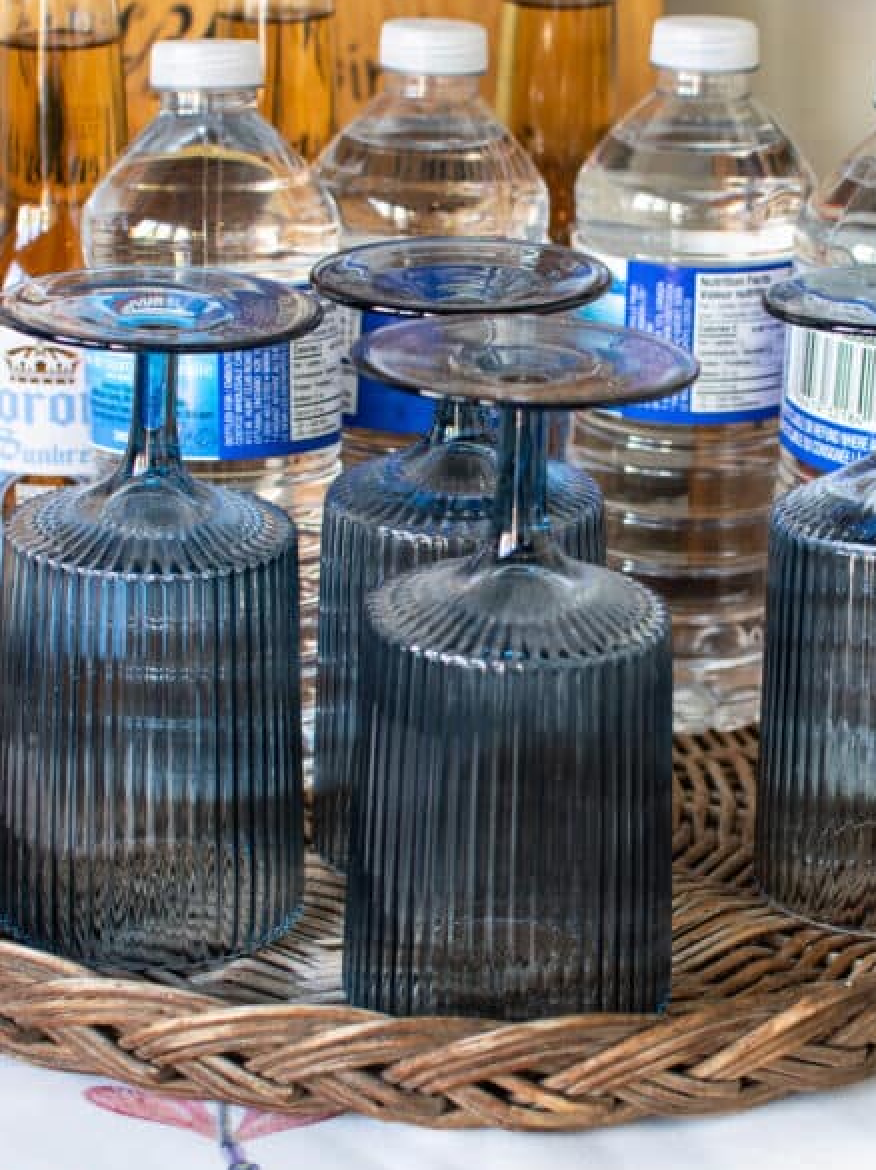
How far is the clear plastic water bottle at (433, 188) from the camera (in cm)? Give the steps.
Opposite edges: (383, 22), (419, 436)
Real size ≈ 11.4 cm
Size in pixels = √((419 - 383)² + (436 - 22)²) = 416 px
Focal length ≈ 4520 px
Depth = focal length · real size / size in pixels = 4520 · 11.4 / 416 = 123.9 cm
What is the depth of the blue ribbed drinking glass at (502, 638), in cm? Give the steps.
Opposite edges: (529, 317), (507, 1021)
Real size ≈ 16.1 cm
Size in pixels = √((529 - 507)² + (1021 - 317)²) = 704 px
Depth = focal length · real size / size in pixels = 4520 · 16.1 / 704 = 103.4 cm
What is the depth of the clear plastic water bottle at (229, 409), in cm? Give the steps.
Opposite edges: (171, 41), (309, 706)
Real size ≈ 17.9 cm
Size in pixels = √((309 - 171)² + (706 - 41)²) = 679 px
Depth = focal length · real size / size in pixels = 4520 · 17.9 / 679 = 119.2 cm
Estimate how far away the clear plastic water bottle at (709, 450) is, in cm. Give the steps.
Opposite edges: (691, 15), (691, 733)
Real size ≈ 20.5 cm
Size in pixels = 733 - 15 = 718 px
Depth = focal length · real size / size in pixels = 4520 · 20.5 / 718 = 129.1 cm
